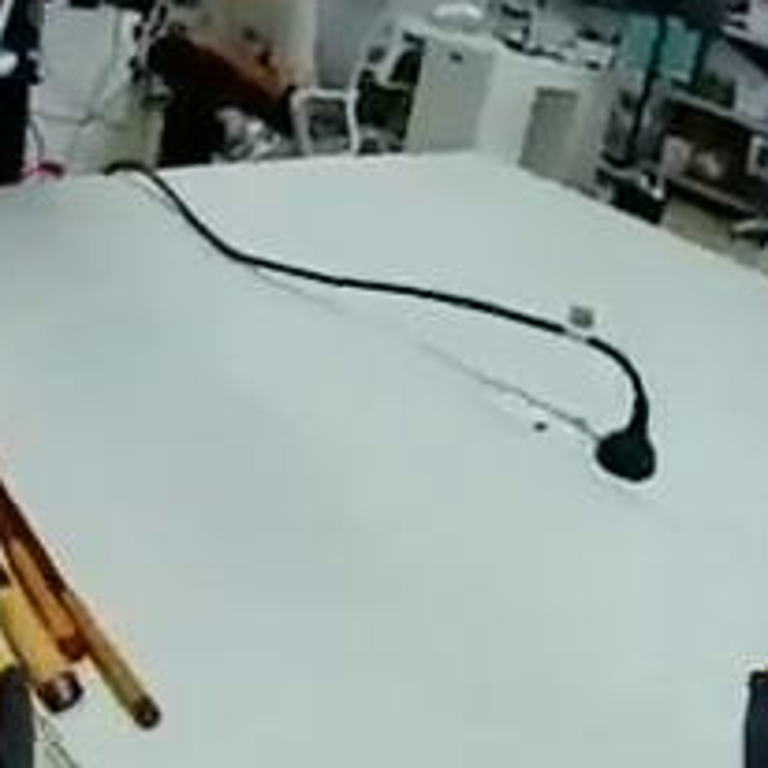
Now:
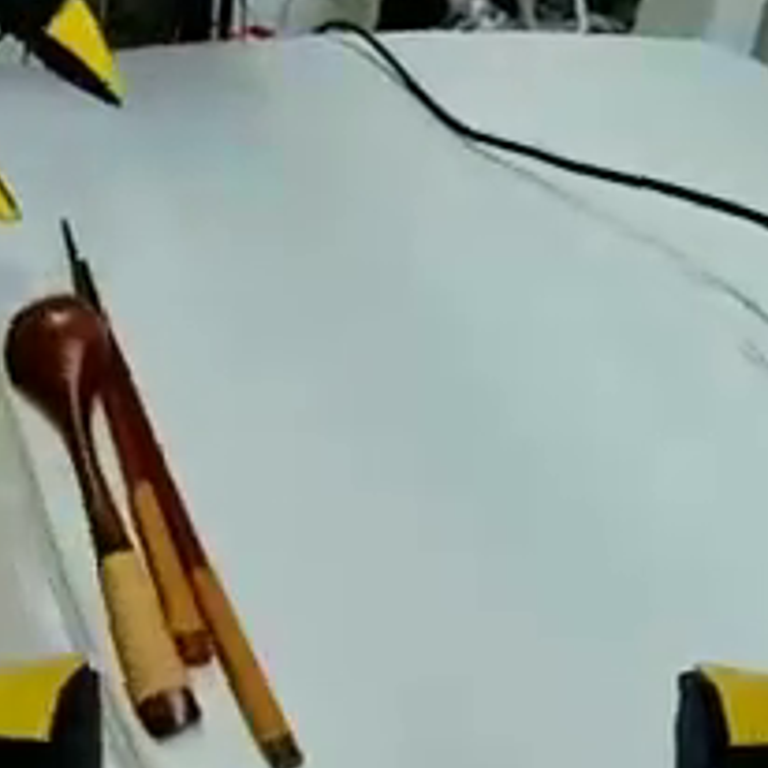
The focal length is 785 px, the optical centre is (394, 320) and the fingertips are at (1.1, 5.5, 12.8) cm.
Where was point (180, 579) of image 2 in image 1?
[53, 602]
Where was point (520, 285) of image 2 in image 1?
[290, 378]
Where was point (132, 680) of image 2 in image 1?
[28, 673]
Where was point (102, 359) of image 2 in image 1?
out of view
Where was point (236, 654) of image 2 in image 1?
[101, 649]
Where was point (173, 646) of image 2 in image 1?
[57, 648]
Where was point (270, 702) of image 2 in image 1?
[130, 678]
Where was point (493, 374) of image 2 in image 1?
[273, 447]
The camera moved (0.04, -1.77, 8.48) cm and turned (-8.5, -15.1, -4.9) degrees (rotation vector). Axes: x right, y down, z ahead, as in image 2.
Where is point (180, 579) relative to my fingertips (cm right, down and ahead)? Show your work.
In image 1: (53, 602)
Lens distortion: too large to triangulate
Depth: about 20.2 cm
Right of the camera: about -5.9 cm
Down from the camera: about 7.1 cm
From the fingertips = (right, down, depth) - fingertips = (-5.9, 7.1, 20.2) - (1.1, 5.5, 12.8) = (-7.0, 1.6, 7.4) cm
If I closed now, would that point be between the fingertips? no
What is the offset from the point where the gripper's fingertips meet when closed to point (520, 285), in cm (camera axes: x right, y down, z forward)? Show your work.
In image 1: (290, 378)
Lens distortion: small
Without the rotation = (290, 378) rotated by (8.5, 15.1, 4.9) degrees = (499, 261)
Disparity in y = 261 - 285 = -24 px
Pixels from centre = 261 - 320 = -59 px
Depth = (focal length * move down - pixels from centre * move ahead) / disparity = (785 * (-1.77) - (-59) * 8.48) / (-24) = (-1389.45 - (-500.32)) / (-24) = -889.13 / (-24) = 37.0 cm
Right of the camera = (x - centre x) * depth / focal length = (520 - 394) * 37.0 / 785 = 5.9 cm
Down from the camera = (y - centre y) * depth / focal length = (285 - 320) * 37.0 / 785 = -1.6 cm
From the fingertips = (right, down, depth) - fingertips = (5.9, -1.6, 37.0) - (1.1, 5.5, 12.8) = (4.8, -7.1, 24.2) cm
If I closed now, would that point be between the fingertips? no
